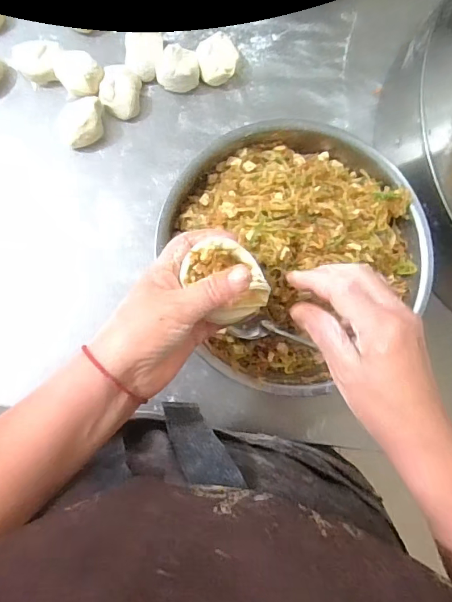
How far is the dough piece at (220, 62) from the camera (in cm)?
51.9
